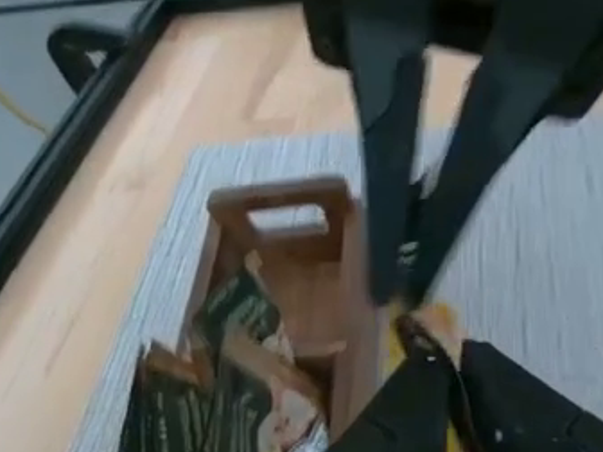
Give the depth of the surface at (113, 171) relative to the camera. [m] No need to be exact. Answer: 0.43 m.
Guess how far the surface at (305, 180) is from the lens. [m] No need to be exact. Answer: 0.28 m.
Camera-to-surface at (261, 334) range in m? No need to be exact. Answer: 0.22 m.
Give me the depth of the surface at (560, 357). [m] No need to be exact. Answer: 0.25 m.
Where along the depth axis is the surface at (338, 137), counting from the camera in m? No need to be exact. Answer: 0.39 m.
